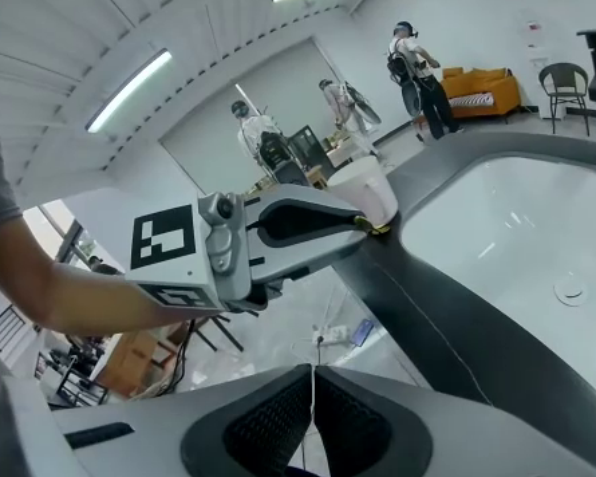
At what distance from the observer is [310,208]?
18.4 cm

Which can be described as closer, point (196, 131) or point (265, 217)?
point (265, 217)

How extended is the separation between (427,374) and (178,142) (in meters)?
4.259

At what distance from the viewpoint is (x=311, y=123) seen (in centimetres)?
358.6

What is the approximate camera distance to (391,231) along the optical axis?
27.6 cm

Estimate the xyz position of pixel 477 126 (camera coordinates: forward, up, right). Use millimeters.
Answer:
(2000, 1598, 2348)

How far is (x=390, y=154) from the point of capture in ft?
9.539

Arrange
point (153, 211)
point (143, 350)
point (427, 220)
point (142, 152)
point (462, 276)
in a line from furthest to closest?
point (142, 152), point (143, 350), point (427, 220), point (462, 276), point (153, 211)

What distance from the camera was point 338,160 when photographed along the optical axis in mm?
3726

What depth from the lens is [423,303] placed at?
0.162 metres

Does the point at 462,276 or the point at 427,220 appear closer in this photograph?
the point at 462,276

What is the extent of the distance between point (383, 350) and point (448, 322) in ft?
2.786

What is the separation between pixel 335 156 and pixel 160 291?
13.071 feet

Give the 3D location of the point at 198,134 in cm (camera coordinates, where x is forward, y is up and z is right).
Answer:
(329.0, 185.7, -175.1)

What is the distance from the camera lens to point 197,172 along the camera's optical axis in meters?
3.479

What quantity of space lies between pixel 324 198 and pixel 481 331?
17.1 centimetres

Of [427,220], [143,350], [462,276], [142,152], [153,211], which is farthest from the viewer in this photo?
[142,152]

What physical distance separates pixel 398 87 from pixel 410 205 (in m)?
4.711

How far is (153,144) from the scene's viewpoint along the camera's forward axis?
307.4 centimetres

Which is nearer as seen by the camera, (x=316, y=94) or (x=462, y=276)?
(x=462, y=276)

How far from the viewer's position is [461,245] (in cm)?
21.2

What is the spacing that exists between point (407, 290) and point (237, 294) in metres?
0.164

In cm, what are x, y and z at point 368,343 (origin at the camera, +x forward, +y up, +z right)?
(87.8, -51.7, 34.9)
